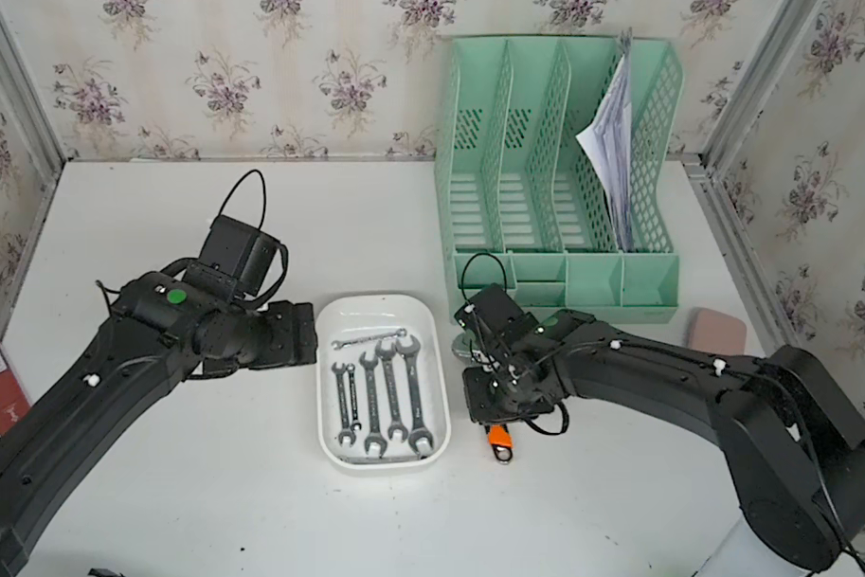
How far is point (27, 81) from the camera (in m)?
1.118
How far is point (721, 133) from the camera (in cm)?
122.4
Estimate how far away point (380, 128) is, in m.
1.232
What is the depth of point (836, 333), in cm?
98.8
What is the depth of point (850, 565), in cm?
81.8
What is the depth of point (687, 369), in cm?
54.2
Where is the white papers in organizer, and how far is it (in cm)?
(607, 132), 88.5 cm
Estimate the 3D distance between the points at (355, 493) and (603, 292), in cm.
46.1
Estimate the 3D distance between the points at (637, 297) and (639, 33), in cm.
41.2
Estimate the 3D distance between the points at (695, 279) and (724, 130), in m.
0.312
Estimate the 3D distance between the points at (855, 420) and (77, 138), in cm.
117.0
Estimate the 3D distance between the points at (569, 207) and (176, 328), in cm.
81.4
